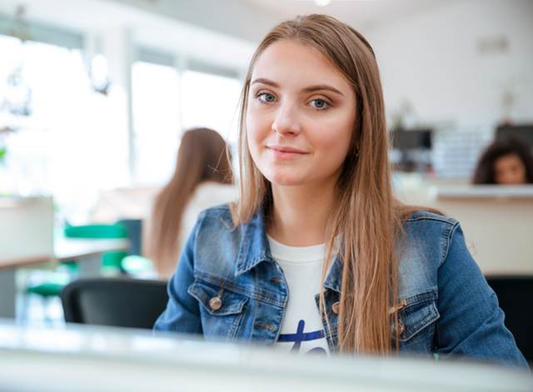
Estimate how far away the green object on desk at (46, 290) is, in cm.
354.1
